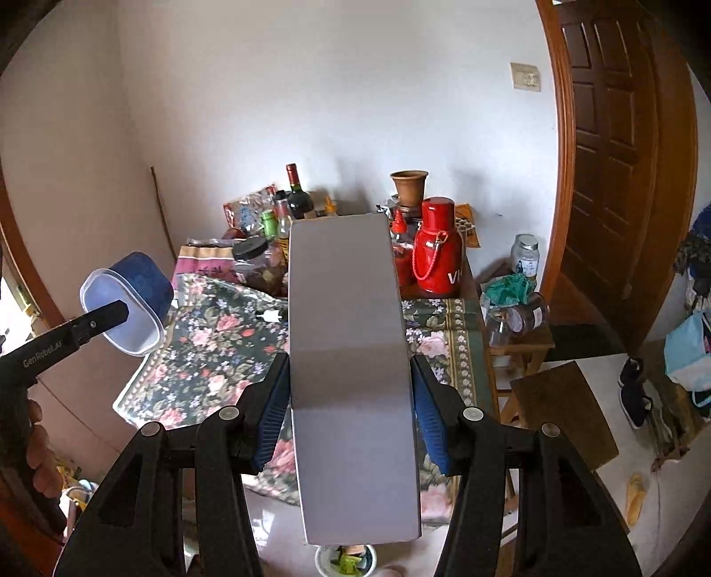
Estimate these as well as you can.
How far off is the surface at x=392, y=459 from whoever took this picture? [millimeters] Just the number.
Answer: 92
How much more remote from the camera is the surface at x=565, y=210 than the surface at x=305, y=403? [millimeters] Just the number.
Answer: 546
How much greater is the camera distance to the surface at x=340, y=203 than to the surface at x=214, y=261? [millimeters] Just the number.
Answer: 119
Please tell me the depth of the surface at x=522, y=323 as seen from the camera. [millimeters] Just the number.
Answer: 697
